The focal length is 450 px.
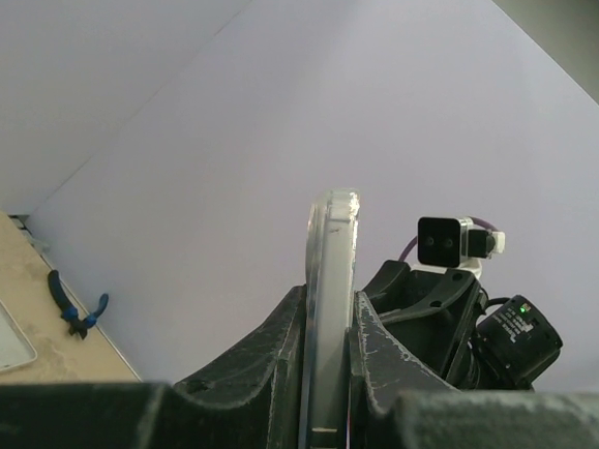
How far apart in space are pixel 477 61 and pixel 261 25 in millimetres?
415

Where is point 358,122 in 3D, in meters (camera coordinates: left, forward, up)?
(-0.111, 0.816, 0.189)

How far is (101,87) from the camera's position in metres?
0.81

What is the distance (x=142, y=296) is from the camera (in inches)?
35.59

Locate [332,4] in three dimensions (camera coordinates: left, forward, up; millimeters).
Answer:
(-64, 834, 416)

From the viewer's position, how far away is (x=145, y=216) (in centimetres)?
90.9

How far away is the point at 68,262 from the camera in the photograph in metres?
0.94

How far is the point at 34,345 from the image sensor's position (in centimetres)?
71.2

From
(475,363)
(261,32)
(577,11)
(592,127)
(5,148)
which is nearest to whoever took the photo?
(475,363)

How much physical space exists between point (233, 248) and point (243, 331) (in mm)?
157

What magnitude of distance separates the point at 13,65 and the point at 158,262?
39.5cm

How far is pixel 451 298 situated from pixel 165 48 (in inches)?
28.85

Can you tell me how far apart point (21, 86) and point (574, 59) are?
2394 millimetres

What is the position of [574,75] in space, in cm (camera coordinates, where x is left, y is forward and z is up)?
(-141.4, 211.1, 77.1)

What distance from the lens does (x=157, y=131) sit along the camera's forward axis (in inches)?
35.80

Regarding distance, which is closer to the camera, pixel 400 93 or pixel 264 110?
pixel 400 93

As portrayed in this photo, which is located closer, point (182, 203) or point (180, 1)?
point (180, 1)

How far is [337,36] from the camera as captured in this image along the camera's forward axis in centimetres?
83.0

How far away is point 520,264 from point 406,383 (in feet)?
2.50

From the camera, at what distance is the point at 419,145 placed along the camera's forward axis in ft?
2.58

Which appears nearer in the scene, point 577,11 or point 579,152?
point 579,152

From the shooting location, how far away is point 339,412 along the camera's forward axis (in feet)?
0.33

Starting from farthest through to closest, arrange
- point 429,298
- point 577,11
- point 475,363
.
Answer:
point 577,11, point 475,363, point 429,298
